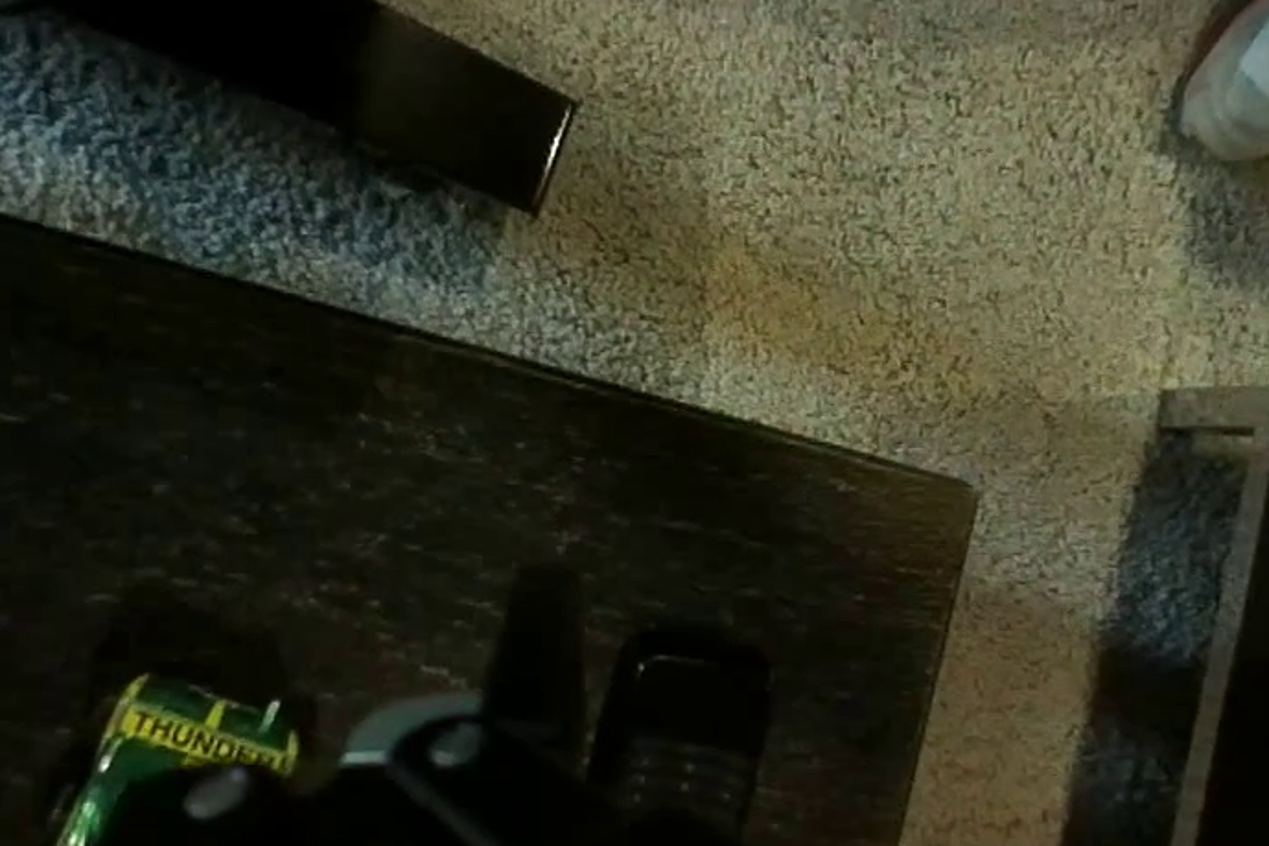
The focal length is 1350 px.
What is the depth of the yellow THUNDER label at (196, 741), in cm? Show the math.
Actual span ≈ 5.3 cm
Opposite edges: (121, 720), (291, 769)
Span in pixels = √((291 − 121)² + (769 − 720)²) = 177 px
Depth = focal length × actual span ÷ span in pixels = 1350 × 5.3 ÷ 177 = 40.4 cm
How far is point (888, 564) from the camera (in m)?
0.502
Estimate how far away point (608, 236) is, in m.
0.918
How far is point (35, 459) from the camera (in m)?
0.426
